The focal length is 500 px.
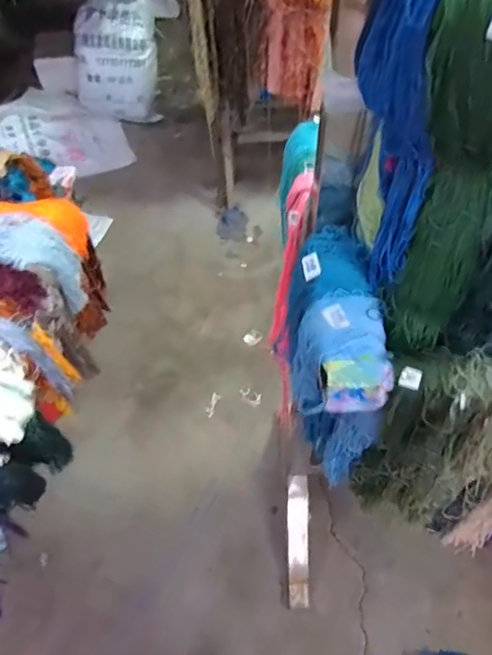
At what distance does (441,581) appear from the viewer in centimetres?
113.3

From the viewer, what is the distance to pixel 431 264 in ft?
1.56

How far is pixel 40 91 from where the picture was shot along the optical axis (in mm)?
2324

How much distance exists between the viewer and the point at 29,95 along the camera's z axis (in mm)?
2347

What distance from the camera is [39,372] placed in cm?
101.3

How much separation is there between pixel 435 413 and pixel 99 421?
1.18 m

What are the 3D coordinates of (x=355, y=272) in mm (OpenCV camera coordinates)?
(117, -58, 530)

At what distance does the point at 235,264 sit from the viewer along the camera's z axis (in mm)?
1792

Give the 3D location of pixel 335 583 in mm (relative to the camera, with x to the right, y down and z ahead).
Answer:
(222, 632, 1212)

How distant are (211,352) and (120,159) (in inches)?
47.71

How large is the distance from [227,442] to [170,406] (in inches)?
8.15

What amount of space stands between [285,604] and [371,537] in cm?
26.5

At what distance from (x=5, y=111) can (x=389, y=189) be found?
2255 mm

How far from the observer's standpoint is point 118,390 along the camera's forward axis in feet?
4.98

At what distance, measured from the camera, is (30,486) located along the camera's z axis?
902 millimetres

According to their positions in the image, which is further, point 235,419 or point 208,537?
point 235,419

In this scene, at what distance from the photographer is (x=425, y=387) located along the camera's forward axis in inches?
19.52

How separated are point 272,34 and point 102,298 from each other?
97.4 centimetres

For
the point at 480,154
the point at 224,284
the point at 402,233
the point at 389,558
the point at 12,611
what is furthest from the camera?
the point at 224,284

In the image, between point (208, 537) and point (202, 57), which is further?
point (202, 57)

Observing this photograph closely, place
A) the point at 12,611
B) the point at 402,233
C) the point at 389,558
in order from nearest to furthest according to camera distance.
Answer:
the point at 402,233 < the point at 389,558 < the point at 12,611

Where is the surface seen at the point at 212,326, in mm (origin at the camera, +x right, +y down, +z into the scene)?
(-110, -3, 1680)

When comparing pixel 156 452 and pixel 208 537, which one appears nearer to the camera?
pixel 208 537
